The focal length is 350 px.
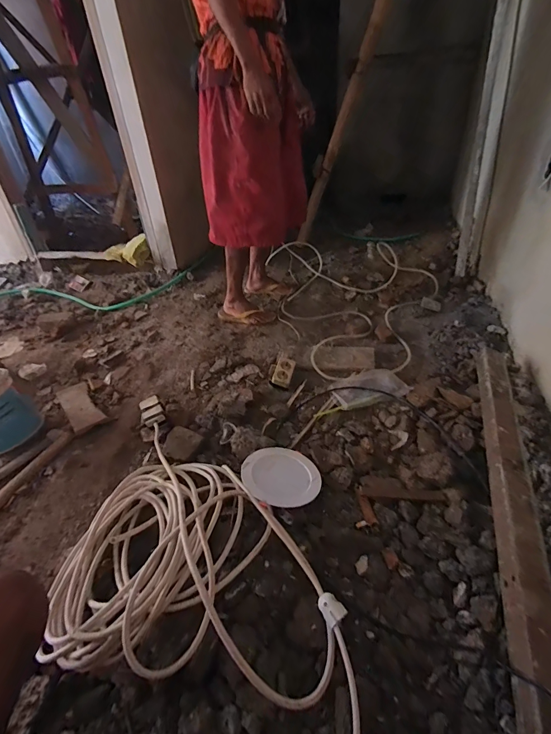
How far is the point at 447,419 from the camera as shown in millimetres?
912

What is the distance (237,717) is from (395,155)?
8.413 feet

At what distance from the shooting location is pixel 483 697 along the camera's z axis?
49.5cm

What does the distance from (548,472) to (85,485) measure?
3.612 feet

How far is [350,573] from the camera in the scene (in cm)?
65.6

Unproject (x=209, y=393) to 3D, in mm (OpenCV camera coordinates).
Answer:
(-218, 87, 1139)

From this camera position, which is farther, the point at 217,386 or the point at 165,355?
the point at 165,355

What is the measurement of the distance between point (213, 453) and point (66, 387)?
668 millimetres

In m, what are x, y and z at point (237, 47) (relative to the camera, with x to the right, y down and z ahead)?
(-0.098, -0.829, 0.900)

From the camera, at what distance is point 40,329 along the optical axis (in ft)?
5.254

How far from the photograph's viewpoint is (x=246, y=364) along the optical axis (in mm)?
1210

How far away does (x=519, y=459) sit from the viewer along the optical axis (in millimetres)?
708

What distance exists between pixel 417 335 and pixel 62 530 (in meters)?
1.202

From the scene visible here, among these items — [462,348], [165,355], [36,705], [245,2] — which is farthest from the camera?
[165,355]

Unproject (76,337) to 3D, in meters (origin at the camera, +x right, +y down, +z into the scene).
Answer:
(-0.872, -0.129, 1.522)

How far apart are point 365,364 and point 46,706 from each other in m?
1.019

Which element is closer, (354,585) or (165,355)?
(354,585)

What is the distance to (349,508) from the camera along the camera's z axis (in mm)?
762

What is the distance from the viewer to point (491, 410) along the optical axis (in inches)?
32.27

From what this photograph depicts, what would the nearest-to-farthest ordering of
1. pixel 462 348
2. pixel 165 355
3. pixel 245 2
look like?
pixel 245 2 → pixel 462 348 → pixel 165 355

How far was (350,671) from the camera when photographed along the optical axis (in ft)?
1.616

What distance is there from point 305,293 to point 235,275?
0.359 m

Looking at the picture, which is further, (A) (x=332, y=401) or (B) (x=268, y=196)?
(B) (x=268, y=196)
